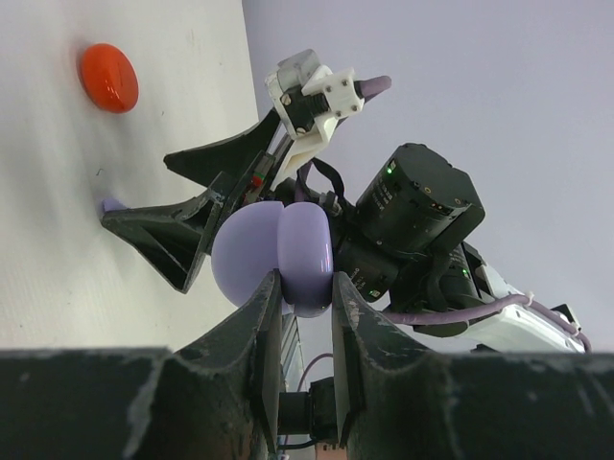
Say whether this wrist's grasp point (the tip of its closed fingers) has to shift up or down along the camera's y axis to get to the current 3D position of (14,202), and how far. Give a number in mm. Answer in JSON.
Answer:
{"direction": "up", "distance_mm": 34}

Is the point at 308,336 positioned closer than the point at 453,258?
No

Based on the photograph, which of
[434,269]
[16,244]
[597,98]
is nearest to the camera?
[16,244]

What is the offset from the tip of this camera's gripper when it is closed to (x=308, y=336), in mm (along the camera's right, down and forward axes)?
(-9, 244, 765)

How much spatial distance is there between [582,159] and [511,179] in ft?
0.469

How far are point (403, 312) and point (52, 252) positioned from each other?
23.6 cm

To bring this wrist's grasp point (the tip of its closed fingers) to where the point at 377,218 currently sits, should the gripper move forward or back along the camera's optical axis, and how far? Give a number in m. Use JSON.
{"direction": "forward", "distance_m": 0.089}

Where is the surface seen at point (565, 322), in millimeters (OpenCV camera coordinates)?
(260, 96, 381)

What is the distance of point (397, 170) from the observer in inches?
8.63

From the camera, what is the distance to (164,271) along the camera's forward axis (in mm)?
265

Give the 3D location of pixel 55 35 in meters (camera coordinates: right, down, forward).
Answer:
(-0.169, -0.127, 0.242)

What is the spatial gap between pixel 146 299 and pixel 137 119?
157mm

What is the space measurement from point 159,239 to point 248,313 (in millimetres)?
181

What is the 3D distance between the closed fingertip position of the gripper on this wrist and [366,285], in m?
0.129

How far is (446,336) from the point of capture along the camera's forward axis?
0.287 meters

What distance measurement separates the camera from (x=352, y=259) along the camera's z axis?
26.2 cm

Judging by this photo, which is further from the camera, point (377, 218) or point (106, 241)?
point (106, 241)

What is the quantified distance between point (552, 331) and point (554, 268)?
0.552 meters

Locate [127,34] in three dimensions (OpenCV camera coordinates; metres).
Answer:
(-0.163, -0.171, 0.324)

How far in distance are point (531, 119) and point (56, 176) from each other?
82.3cm

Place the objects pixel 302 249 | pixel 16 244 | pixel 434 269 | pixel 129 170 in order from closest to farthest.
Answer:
pixel 302 249
pixel 16 244
pixel 434 269
pixel 129 170

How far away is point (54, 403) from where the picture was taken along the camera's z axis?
31mm

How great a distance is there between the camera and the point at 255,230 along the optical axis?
15.5cm

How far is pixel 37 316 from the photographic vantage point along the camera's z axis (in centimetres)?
20.9

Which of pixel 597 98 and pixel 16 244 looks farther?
pixel 597 98

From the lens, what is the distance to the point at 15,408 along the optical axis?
0.102 feet

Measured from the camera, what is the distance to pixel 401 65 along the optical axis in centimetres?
75.9
